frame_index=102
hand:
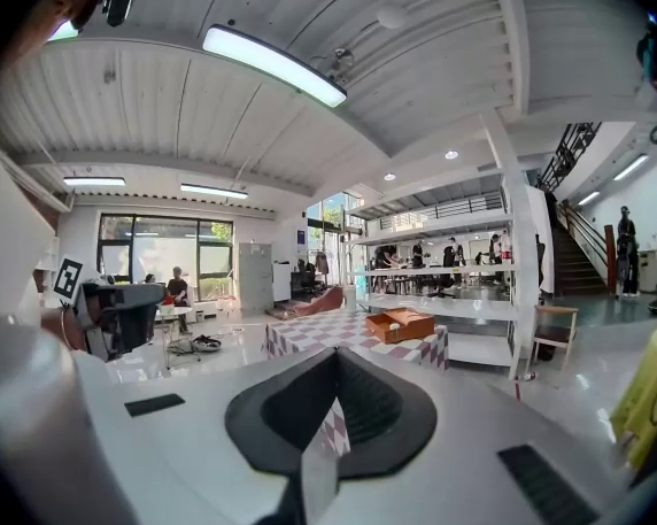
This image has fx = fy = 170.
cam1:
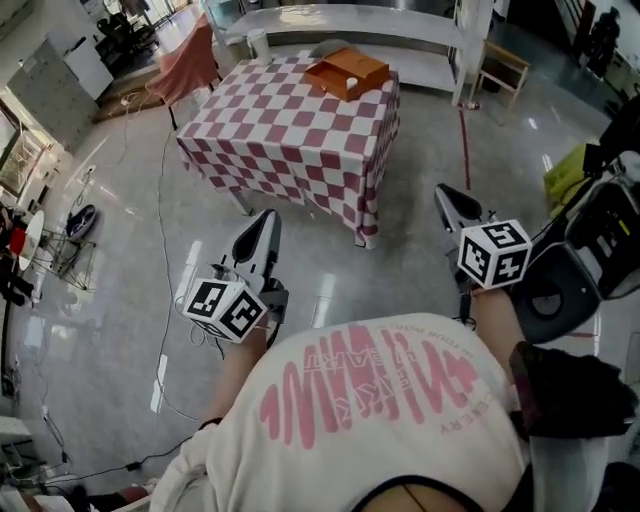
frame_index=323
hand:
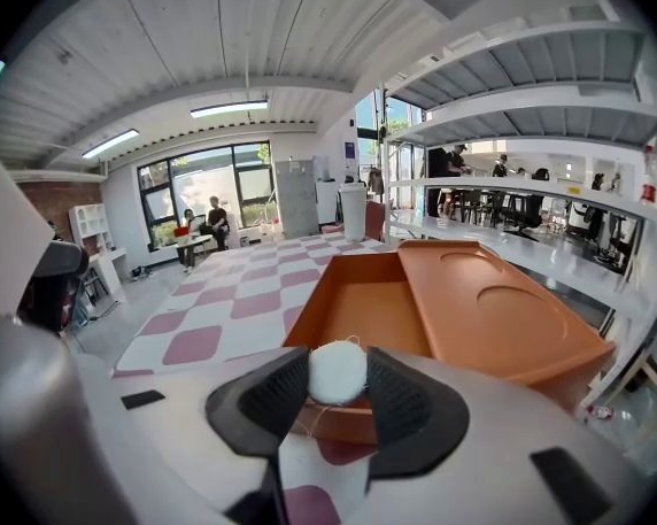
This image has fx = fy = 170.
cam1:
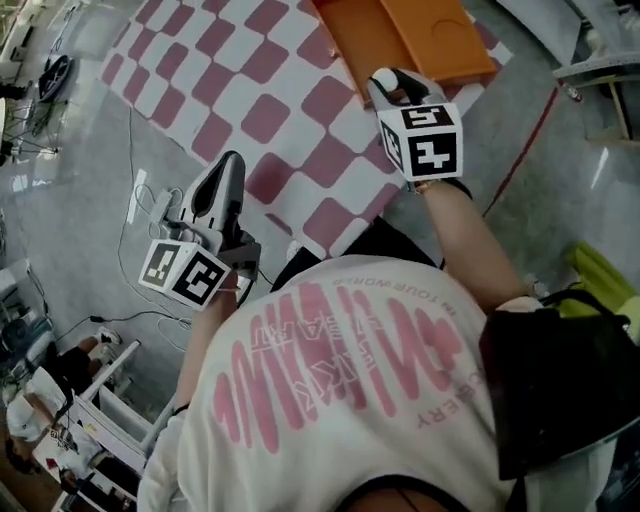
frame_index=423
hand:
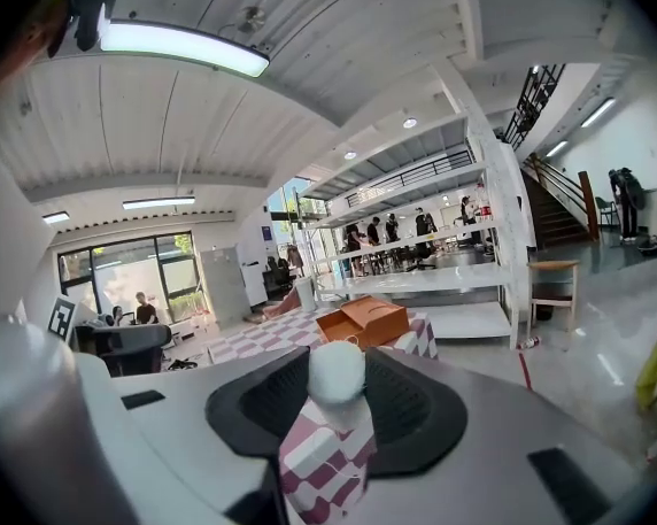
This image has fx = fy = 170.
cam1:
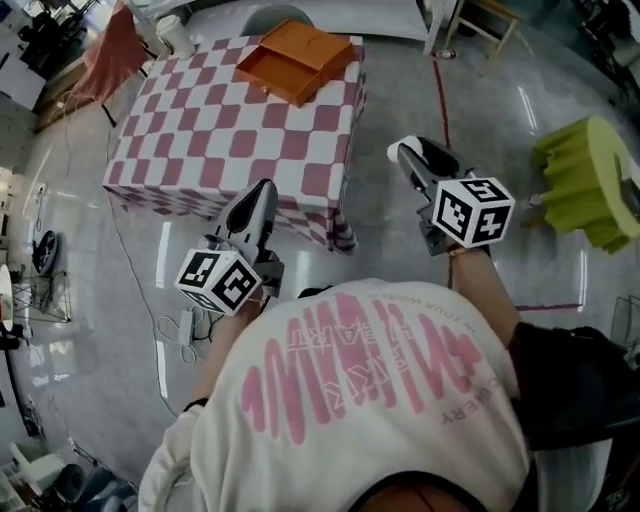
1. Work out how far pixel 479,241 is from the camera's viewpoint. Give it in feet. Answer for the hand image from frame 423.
12.3 ft
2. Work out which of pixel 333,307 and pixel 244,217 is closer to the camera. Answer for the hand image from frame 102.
Pixel 333,307
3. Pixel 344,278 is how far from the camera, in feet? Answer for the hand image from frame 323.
1.0 ft
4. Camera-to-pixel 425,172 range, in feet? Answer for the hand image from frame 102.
20.8 ft
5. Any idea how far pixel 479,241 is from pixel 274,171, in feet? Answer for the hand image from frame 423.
17.5 ft
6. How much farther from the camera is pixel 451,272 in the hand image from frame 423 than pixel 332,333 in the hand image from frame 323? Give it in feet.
4.2 ft
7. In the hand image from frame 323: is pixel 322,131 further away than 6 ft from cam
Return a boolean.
True
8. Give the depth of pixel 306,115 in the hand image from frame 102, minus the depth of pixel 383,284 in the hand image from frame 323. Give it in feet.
4.7 ft
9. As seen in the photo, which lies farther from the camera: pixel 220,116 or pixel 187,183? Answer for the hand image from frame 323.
Pixel 187,183
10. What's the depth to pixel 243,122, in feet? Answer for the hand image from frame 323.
10.3 ft
